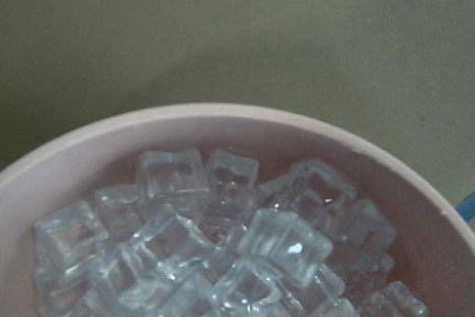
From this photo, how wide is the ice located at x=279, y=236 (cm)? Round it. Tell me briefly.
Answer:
It's about 2 cm across.
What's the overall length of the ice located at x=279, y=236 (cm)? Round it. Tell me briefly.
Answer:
It measures roughly 3 cm.
